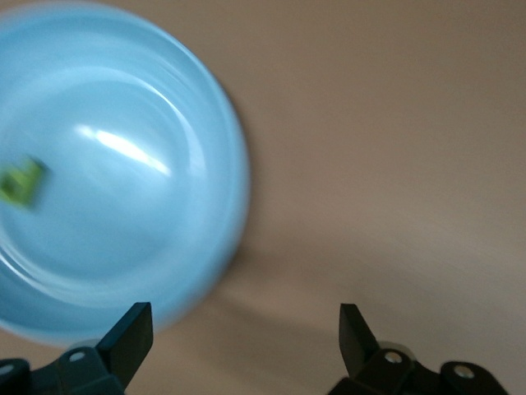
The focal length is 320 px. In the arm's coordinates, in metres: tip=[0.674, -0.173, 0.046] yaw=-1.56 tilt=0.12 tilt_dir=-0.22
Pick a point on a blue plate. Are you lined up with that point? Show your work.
Blue plate: at (126, 125)
Spot straight below the gripper: (248, 295)
Error right in the image ≈ -0.077 m
Error up in the image ≈ 0.114 m
Image right, in the arm's axes = (cos(yaw), sin(yaw)) = (cos(-1.56), sin(-1.56)) = (0.011, -1.000)
Image up, in the arm's axes = (-sin(yaw), cos(yaw)) = (1.000, 0.011)
Move = error right × image right + error up × image up = -0.077 × (0.011, -1.000) + 0.114 × (1.000, 0.011) = (0.113, 0.078) m
New position = tip + move = (0.674, -0.173) + (0.113, 0.078) = (0.787, -0.095) m
Length of the move = √(0.113² + 0.078²) = 0.137 m
Lined up (within 0.02 m)? 0.137 ≥ 0.02, so no
